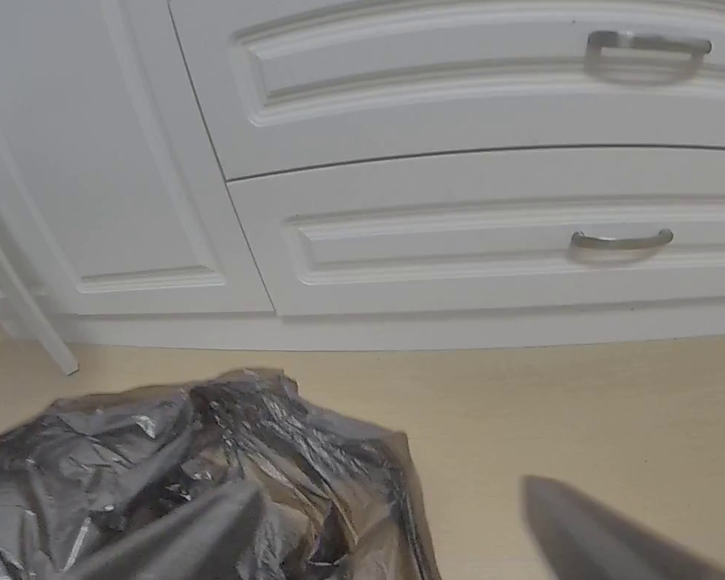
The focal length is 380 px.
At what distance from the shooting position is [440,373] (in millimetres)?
465

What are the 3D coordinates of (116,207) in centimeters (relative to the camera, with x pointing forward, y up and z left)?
(42.7, 10.2, 30.7)

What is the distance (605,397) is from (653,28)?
0.374 metres

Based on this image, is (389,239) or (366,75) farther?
(389,239)

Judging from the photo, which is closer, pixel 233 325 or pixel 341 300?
pixel 341 300

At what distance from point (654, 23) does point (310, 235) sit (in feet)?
1.235

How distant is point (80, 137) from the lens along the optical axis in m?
0.373

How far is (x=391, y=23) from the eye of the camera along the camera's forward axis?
264mm

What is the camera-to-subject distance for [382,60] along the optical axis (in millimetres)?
283

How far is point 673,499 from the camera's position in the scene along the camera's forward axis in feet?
0.881

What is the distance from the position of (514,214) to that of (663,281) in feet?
0.655

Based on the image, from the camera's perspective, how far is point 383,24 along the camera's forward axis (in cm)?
26.6

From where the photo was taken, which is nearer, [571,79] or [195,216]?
[571,79]

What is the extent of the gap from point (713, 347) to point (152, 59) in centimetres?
73.1

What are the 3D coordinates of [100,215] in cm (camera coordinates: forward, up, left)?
(44.0, 9.7, 34.2)

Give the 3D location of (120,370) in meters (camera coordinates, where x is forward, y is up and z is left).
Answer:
(0.585, -0.135, 0.413)

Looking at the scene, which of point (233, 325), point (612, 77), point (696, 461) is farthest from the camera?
point (233, 325)

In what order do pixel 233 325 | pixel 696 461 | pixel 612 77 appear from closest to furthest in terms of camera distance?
pixel 612 77
pixel 696 461
pixel 233 325

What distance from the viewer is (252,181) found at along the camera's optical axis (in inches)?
14.73

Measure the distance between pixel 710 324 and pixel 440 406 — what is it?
1.230ft

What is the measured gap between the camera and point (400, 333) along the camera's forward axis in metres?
0.482

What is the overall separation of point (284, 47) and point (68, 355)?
644mm

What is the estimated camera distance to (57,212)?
452 millimetres
